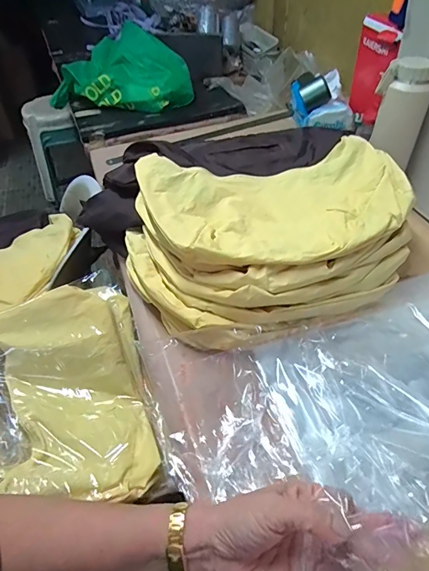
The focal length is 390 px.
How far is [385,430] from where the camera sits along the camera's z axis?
0.43 metres

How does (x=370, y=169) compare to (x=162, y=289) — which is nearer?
(x=162, y=289)

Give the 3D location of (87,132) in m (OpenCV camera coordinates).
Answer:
(-0.380, -0.460, 1.184)

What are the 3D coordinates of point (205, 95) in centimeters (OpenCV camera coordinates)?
(-2.9, -63.5, 131.7)

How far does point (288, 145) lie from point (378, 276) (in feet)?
0.94

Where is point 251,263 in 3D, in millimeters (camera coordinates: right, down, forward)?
(44, -26, 470)

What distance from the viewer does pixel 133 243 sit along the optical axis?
59.5cm

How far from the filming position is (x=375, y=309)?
1.826ft

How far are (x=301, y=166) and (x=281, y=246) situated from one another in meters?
0.25

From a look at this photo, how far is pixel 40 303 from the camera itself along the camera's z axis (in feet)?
2.06

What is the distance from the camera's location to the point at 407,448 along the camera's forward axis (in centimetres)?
41.4

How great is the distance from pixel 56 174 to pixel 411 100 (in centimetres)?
203.1

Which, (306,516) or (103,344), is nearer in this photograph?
(306,516)

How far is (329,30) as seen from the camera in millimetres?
1423

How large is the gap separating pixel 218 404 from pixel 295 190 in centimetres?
36.3

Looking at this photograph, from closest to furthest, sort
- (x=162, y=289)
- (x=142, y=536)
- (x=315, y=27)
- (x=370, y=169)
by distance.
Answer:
(x=142, y=536) < (x=162, y=289) < (x=370, y=169) < (x=315, y=27)

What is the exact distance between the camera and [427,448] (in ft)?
1.34

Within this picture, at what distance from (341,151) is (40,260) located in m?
0.70

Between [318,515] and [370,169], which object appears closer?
[318,515]

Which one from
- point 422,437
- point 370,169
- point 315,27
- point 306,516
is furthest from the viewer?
point 315,27

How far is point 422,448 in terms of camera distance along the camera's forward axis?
0.41 meters

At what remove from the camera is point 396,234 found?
0.57 m

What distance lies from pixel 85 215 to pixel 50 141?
1712 millimetres
